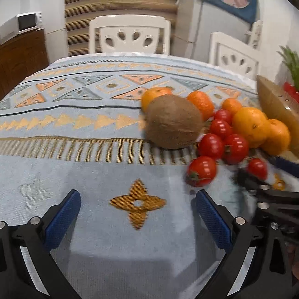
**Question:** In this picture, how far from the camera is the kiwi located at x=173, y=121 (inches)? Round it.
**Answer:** 5 in

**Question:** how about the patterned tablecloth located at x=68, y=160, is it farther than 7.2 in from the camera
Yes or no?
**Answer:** no

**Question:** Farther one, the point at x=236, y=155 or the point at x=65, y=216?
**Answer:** the point at x=236, y=155

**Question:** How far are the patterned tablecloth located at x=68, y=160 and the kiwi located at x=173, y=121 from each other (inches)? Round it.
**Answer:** 4 in

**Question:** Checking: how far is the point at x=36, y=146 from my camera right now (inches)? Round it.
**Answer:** 5 in

